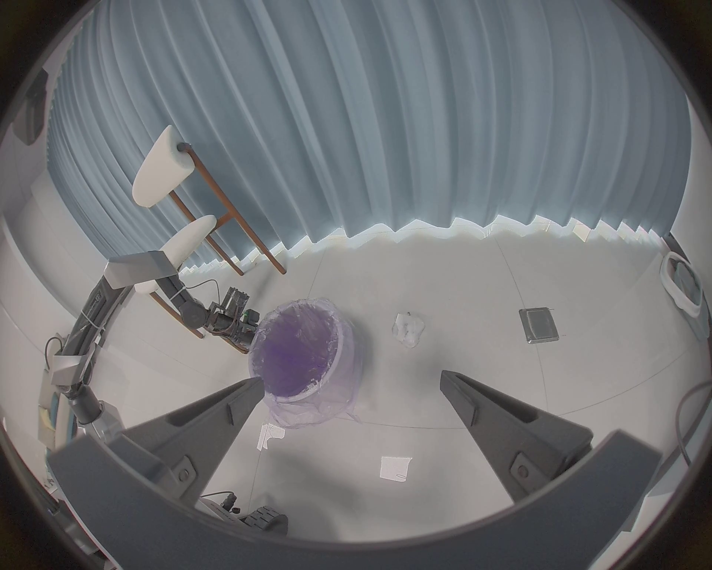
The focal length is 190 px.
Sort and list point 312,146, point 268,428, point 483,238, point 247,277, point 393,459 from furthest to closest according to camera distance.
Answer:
point 247,277
point 483,238
point 312,146
point 268,428
point 393,459

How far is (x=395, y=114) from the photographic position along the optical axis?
19.26 inches

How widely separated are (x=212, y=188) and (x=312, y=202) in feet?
1.384

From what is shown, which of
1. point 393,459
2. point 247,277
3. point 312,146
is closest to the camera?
point 393,459

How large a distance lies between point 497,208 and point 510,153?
242 millimetres

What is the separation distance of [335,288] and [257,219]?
0.595 m

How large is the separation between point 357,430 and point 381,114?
3.021ft

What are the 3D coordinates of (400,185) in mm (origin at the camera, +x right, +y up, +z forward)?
(180, 394, 696)

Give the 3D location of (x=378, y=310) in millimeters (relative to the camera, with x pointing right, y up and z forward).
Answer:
(80, -88, 653)

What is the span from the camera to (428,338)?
0.540m

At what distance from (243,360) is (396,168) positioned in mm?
942

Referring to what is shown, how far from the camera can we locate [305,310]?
448 millimetres

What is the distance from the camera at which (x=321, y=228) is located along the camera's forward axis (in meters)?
0.922

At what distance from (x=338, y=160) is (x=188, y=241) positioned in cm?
58.6

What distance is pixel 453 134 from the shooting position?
18.67 inches

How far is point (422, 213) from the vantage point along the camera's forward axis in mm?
804

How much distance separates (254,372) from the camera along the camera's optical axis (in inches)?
14.39

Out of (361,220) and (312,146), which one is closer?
(312,146)

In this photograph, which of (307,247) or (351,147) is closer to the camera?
(351,147)

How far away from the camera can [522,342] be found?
17.08 inches

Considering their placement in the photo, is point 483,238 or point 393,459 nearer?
point 393,459

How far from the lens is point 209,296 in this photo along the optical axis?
1.022 metres

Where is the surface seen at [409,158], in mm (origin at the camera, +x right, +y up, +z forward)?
(208, 479, 633)
